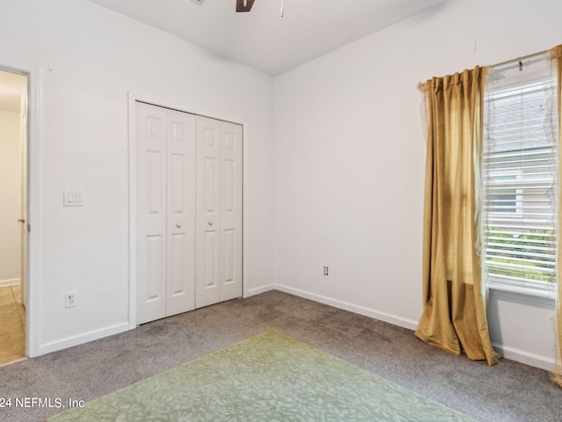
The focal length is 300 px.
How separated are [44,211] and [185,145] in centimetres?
133

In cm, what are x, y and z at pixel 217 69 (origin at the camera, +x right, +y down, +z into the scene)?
(-71, -160, 340)

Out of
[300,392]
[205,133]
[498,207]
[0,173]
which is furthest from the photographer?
[0,173]

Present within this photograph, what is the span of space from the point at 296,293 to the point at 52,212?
8.55ft

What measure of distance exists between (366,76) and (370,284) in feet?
6.93

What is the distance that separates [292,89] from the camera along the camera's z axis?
3.78m

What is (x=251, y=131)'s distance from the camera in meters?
3.79

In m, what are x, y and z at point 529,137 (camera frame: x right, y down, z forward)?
(1.77, -0.52, 2.05)

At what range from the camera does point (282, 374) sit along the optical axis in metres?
1.98

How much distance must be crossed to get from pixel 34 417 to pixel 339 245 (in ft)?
8.73

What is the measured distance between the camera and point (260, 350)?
7.60ft

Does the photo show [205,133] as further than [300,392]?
Yes

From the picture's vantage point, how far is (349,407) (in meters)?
1.64

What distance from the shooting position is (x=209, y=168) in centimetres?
338

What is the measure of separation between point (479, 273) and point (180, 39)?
136 inches

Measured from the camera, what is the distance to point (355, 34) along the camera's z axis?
2.96 m

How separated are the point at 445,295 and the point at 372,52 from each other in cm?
238

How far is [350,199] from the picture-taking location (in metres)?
3.16

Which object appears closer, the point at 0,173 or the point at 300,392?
the point at 300,392

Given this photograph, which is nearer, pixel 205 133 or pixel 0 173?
pixel 205 133

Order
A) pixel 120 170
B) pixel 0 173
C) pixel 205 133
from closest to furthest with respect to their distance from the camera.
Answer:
1. pixel 120 170
2. pixel 205 133
3. pixel 0 173

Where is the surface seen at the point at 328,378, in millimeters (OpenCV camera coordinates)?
(311, 1086, 1930)

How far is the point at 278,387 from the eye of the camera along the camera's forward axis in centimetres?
183
